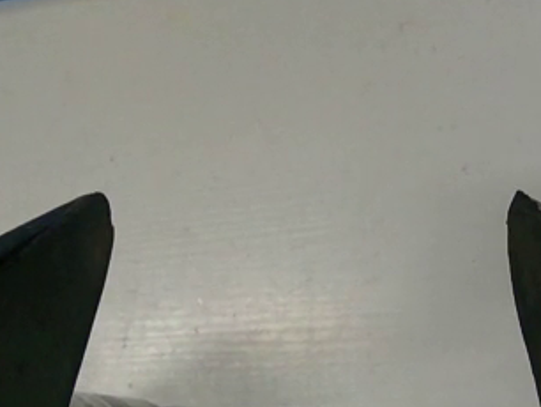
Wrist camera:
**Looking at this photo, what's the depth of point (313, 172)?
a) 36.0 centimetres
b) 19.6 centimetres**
a

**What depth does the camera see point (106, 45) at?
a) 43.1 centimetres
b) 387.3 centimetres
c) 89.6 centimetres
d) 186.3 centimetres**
a

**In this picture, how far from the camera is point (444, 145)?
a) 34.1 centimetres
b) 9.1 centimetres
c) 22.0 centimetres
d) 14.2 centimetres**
a

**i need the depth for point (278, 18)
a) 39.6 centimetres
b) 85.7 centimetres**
a

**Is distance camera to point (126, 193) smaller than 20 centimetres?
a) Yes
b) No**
b

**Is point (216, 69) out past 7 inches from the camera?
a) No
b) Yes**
b

